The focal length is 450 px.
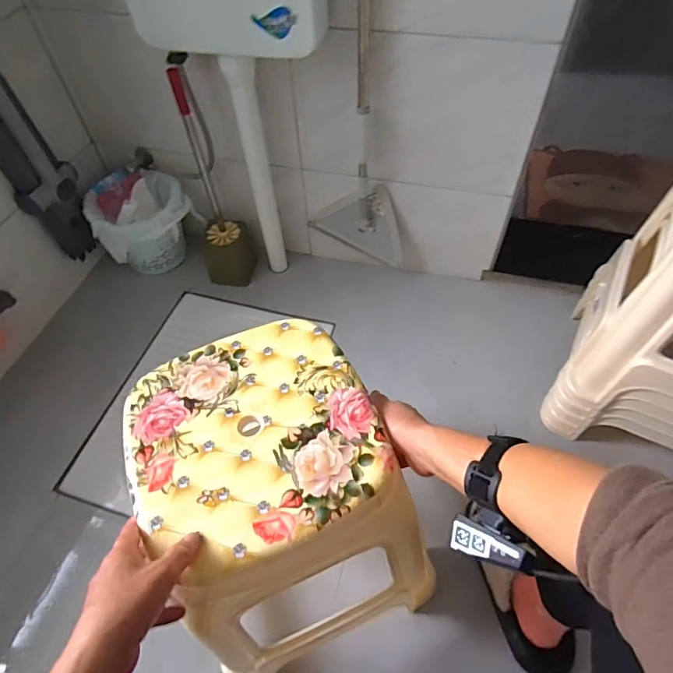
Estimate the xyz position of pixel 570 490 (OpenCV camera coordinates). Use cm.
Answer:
(17.0, 11.2, 33.0)

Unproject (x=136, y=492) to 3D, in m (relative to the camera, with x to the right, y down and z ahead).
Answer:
(-0.211, 0.165, 0.479)

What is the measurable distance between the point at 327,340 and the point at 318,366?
38 millimetres

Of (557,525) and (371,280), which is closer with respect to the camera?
(557,525)

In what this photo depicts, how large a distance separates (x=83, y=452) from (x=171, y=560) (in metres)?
0.788

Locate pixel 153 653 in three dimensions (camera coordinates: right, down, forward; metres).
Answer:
(-0.309, 0.535, 0.768)

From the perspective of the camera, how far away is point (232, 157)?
1.139 meters

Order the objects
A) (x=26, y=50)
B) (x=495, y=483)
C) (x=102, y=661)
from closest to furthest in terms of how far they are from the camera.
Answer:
(x=102, y=661)
(x=495, y=483)
(x=26, y=50)

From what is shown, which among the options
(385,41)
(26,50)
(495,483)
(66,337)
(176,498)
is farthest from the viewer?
(66,337)

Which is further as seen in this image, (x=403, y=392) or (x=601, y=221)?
(x=601, y=221)

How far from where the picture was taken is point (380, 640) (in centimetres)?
76.5

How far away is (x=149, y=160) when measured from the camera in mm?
1201

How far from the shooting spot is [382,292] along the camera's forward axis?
1.179 m

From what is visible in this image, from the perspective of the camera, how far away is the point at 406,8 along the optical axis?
795 mm

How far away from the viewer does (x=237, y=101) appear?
0.924 meters

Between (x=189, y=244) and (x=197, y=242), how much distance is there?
0.026 m

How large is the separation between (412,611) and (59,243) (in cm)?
117.1

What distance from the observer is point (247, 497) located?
0.464m

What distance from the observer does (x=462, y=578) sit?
79.3 centimetres

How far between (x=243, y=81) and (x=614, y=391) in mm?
897

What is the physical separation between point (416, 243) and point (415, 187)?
0.157 meters

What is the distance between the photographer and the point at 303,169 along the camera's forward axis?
3.686 feet
